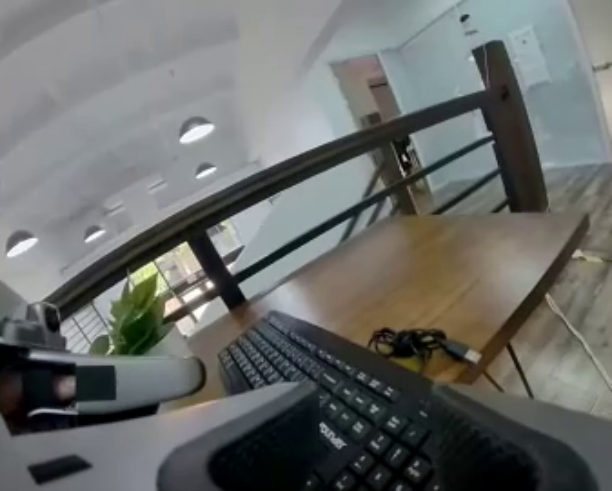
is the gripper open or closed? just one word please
open
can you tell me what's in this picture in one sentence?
a tilted view from a gripper's camera shows a black keyboard and a bundled cable on a wooden table, with a plant, a dark railing and hanging lights around it.
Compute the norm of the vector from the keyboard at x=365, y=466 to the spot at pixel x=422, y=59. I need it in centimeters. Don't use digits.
Four hundred fifty-three centimetres
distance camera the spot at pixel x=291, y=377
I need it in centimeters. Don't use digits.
Thirty centimetres
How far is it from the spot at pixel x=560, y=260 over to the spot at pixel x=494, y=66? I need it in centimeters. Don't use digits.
One hundred forty-four centimetres
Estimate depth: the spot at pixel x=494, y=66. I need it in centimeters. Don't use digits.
One hundred nine centimetres
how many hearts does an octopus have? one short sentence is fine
an octopus has three hearts.
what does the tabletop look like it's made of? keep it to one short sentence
it looks like it's made of brown wood.
